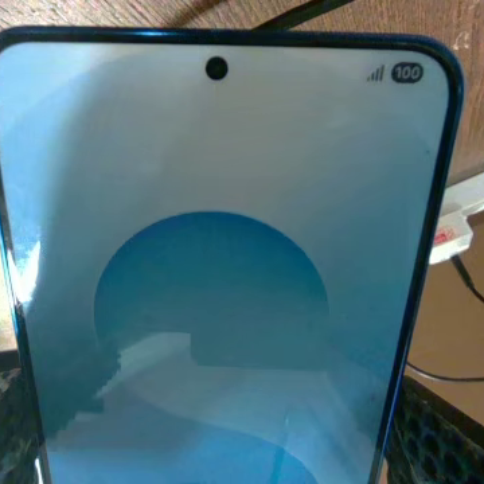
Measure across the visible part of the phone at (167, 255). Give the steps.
Real size ≈ 7.5 cm
Edge pixels: (2, 254), (427, 259)
Size in pixels = √((427 − 2)² + (259 − 254)²) = 425 px
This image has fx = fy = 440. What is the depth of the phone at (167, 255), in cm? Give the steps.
Depth = focal length × real size ÷ size in pixels = 440 × 7.5 ÷ 425 = 7.8 cm
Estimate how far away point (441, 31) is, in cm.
16.7
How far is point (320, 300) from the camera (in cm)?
8.0
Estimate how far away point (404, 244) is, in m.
0.075
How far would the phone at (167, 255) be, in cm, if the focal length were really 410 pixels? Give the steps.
Depth = focal length × real size ÷ size in pixels = 410 × 7.5 ÷ 425 = 7.2 cm
